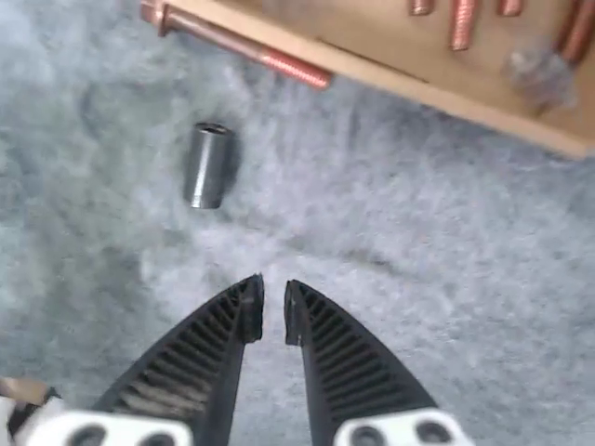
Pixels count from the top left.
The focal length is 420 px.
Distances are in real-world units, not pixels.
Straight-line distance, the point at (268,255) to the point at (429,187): 81 millimetres.
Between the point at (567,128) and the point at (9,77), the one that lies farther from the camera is the point at (9,77).
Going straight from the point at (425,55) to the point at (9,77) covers 177 millimetres.
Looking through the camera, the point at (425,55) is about 172 millimetres away.
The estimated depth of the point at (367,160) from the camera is 186 millimetres.
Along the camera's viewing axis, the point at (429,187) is 188 millimetres out.
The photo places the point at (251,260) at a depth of 204 millimetres.
